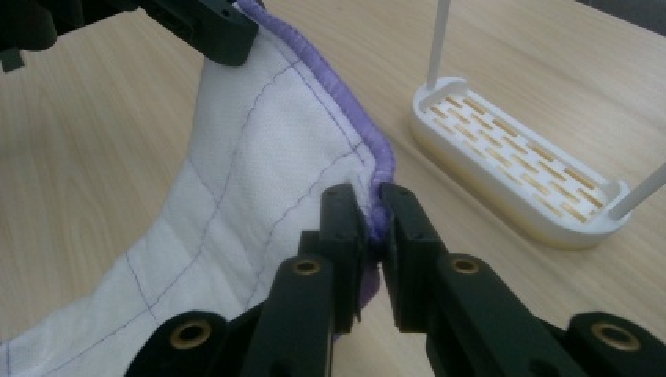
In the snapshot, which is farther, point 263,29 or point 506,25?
point 506,25

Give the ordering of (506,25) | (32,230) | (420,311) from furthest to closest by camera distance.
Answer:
(506,25)
(32,230)
(420,311)

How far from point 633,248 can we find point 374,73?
24.4cm

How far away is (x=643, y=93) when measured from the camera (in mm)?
293

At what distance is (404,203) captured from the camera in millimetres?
89

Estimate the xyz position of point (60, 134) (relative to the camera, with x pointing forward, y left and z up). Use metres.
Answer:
(0.315, 0.253, 0.050)

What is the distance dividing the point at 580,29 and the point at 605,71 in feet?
0.223

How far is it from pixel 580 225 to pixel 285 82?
196 mm

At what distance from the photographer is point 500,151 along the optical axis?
0.837 feet

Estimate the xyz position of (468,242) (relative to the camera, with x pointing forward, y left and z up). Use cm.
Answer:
(23.0, -9.2, -3.7)

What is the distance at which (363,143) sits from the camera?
0.100 metres

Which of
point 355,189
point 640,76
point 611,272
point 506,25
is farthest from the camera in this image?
point 506,25

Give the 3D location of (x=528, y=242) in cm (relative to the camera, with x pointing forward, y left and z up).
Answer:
(22.7, -13.1, -3.6)

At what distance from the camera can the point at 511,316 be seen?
0.053 meters

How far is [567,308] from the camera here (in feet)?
0.663

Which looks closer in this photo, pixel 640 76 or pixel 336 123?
pixel 336 123

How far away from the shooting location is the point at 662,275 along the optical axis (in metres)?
0.209

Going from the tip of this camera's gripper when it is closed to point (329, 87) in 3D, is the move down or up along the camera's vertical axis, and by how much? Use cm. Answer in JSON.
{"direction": "up", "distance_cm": 4.0}

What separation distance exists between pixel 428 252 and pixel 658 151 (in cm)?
29.9

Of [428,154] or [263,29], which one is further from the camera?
[428,154]

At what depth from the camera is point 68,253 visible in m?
0.247

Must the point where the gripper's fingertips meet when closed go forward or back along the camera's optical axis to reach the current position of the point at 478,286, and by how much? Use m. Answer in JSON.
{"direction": "back", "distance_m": 0.051}

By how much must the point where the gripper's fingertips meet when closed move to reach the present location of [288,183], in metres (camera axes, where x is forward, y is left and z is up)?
(0.000, 0.023, 0.008)

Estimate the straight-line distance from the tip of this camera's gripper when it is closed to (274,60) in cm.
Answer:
6.1

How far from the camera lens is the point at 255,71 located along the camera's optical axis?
0.128 metres

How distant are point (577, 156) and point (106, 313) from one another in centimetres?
35.0

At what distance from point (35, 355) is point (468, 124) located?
0.334 meters
